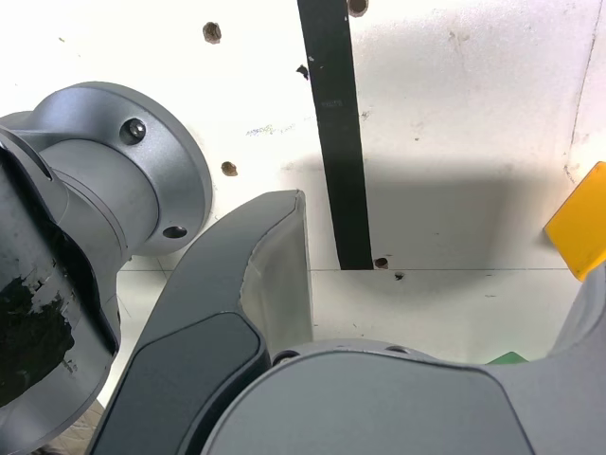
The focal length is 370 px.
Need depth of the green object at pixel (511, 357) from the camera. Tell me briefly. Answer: Approximately 245 millimeters.
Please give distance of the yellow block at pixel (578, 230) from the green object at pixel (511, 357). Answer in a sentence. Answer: I'd say 119 millimeters.
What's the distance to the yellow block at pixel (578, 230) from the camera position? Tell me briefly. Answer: Roughly 164 millimeters from the viewpoint.
